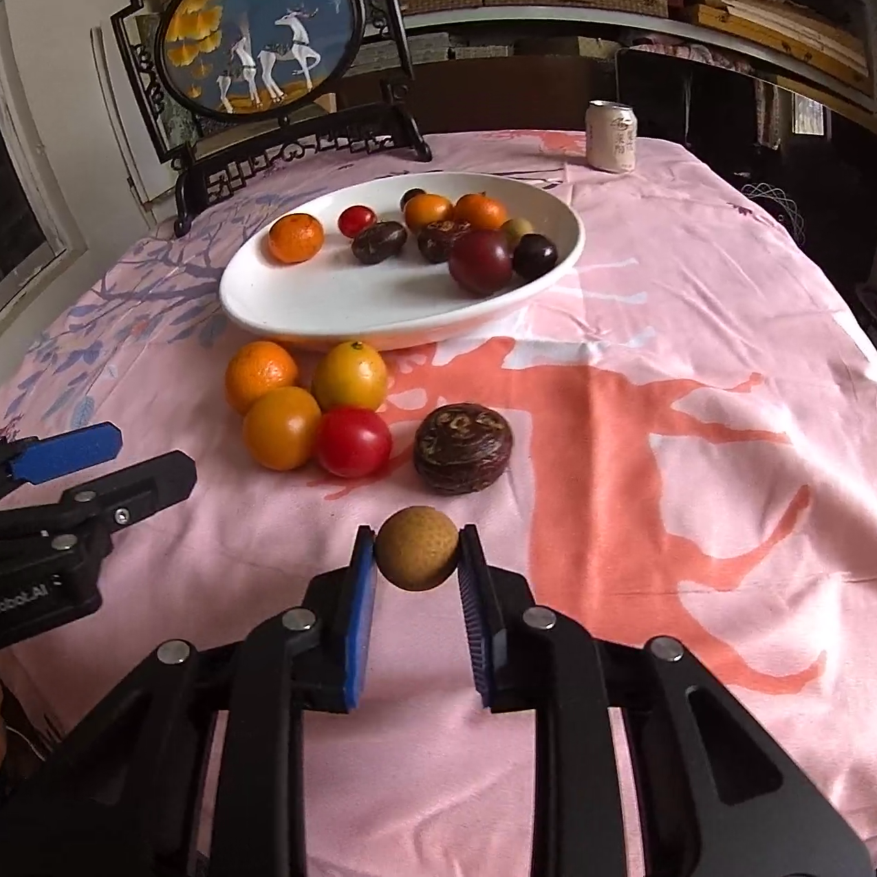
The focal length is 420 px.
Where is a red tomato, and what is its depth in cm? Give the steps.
Location: (355, 437)
Opposite edges: (315, 442), (391, 442)
Apparent span = 391 - 315 = 76 px
Physical span ~ 3.2 cm
Distance = focal length * physical span / apparent span = 420 * 3.2 / 76 = 17.7 cm
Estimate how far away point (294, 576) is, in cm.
15.7
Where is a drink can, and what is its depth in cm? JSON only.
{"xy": [611, 124], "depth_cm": 36.1}
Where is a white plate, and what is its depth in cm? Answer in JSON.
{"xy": [324, 300], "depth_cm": 27.3}
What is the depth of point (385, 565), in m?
0.112
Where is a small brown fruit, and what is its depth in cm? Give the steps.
Location: (416, 540)
Opposite edges: (416, 505), (416, 591)
Apparent span = 591 - 505 = 86 px
Physical span ~ 2.4 cm
Distance = focal length * physical span / apparent span = 420 * 2.4 / 86 = 11.7 cm
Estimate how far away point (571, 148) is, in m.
0.487
